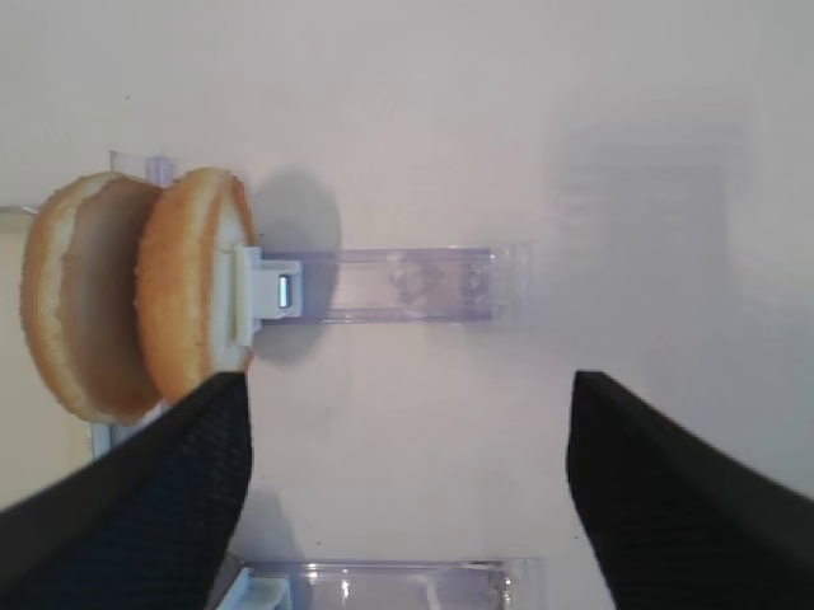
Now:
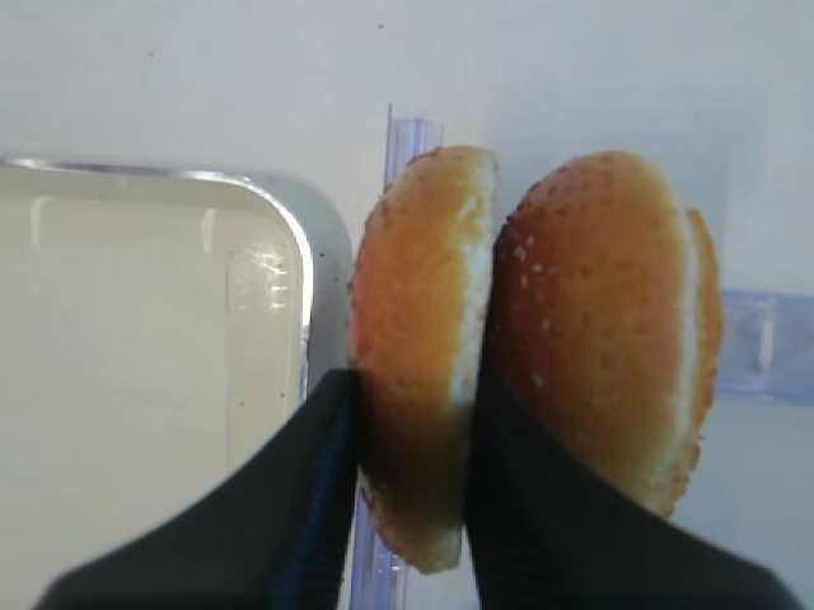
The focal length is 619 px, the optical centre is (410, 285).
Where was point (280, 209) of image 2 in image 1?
hidden
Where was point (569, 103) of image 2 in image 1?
[259, 134]
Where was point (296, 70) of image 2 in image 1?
[80, 132]
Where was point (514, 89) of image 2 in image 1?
[223, 129]
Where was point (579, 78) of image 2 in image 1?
[263, 117]
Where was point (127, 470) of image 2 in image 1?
out of view
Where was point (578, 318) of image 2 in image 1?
[141, 263]
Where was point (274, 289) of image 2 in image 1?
hidden
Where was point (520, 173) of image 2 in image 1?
hidden
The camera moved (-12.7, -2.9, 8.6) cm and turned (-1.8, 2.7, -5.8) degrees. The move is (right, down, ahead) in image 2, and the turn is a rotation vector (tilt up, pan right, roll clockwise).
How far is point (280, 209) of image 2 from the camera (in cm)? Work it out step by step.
Match in image 1: hidden, so can't triangulate
Depth ≈ 19.0 cm
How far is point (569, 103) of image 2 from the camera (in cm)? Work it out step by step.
Match in image 1: (259, 134)
Lens distortion: small
With the camera's turn undone = (259, 134) rotated by (1.8, -2.7, 5.8) degrees = (244, 95)
Parallax in x = 244 - 569 = -325 px
Pixels from centre = 244 - 410 = -166 px
Depth = (focal length · move right - pixels from centre · move ahead) / parallax = (619 · (-12.7) - (-166) · 8.6) / (-325) = (-7861.3 - (-1427.6)) / (-325) = -6433.7 / (-325) = 19.8 cm
